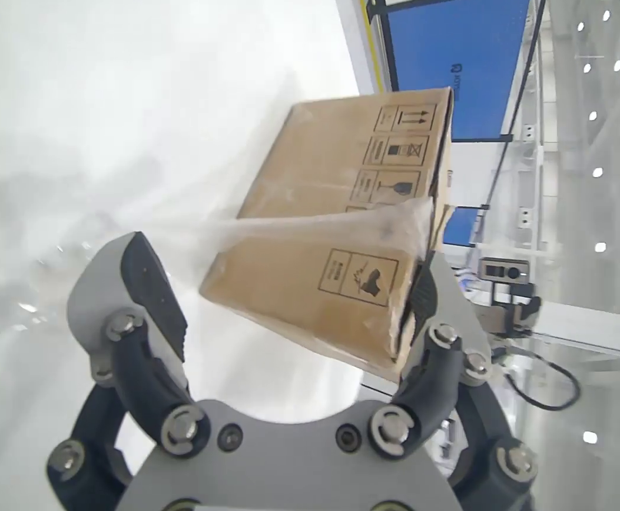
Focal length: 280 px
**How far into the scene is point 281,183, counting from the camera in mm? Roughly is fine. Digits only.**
259

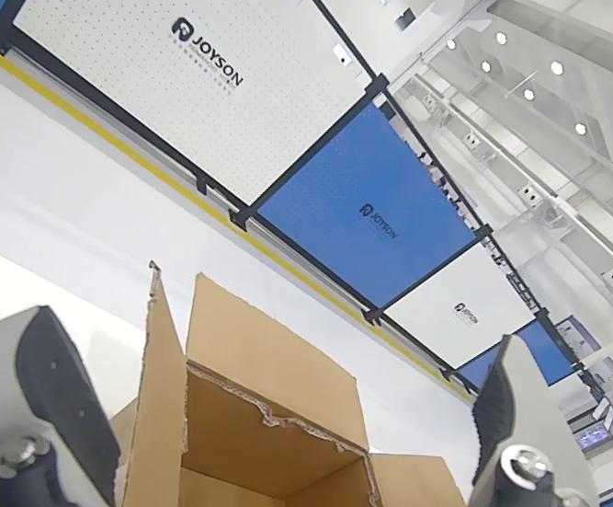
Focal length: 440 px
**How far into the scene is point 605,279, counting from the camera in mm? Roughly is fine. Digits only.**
5999

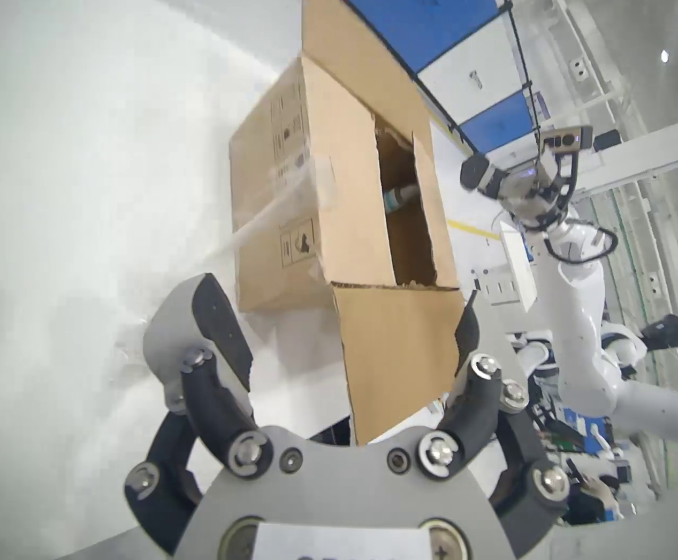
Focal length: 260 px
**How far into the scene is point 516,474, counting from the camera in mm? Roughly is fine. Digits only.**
65

